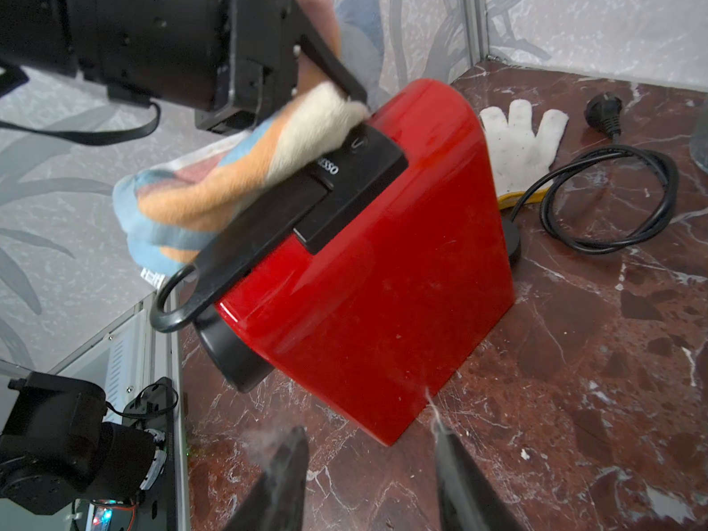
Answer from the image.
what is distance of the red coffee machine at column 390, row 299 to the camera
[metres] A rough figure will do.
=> Roughly 0.18 m.
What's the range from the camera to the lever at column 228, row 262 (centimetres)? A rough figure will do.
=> Depth: 15 cm.
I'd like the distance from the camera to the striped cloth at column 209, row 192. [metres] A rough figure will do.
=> About 0.15 m.
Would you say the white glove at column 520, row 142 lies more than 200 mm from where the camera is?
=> Yes.
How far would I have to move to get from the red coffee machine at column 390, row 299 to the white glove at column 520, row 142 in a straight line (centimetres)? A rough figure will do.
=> About 34 cm, straight-line.
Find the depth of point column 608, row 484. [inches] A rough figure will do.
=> The camera is 8 in from point column 608, row 484.
